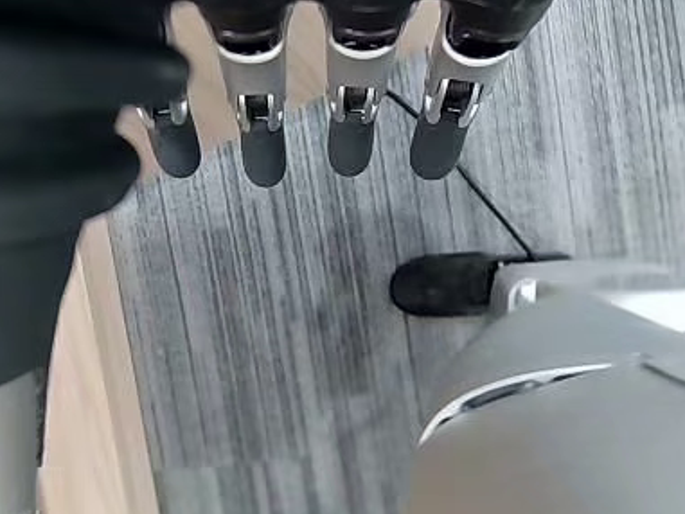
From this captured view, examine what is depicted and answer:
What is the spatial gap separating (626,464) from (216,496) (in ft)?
2.056

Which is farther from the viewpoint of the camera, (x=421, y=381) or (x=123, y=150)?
(x=421, y=381)

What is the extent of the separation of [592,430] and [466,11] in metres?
0.101

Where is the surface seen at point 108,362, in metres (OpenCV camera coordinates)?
(-0.270, 0.122, 0.620)

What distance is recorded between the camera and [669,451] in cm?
13.0

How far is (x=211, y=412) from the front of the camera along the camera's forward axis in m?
0.665

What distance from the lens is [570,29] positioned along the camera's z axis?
2.042 feet

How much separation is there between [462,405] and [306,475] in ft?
1.627

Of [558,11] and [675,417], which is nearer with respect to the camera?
[675,417]

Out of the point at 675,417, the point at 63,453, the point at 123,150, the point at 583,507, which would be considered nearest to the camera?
the point at 123,150

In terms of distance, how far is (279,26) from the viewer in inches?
5.12

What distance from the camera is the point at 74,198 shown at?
5.8 centimetres

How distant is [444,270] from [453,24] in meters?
0.499

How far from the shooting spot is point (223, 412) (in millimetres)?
663

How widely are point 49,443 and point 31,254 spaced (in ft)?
2.196

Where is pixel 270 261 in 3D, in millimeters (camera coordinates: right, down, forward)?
(-83, 5, 657)

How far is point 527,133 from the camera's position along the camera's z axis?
62.7cm

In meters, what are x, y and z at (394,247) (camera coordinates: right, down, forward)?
(0.055, -0.010, 0.642)

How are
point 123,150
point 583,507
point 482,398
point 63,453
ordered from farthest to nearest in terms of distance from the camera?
point 63,453, point 482,398, point 583,507, point 123,150

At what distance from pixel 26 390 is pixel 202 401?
63.4 centimetres

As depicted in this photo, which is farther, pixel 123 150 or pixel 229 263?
pixel 229 263

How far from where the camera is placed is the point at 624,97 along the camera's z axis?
619mm

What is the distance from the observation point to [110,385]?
615 mm
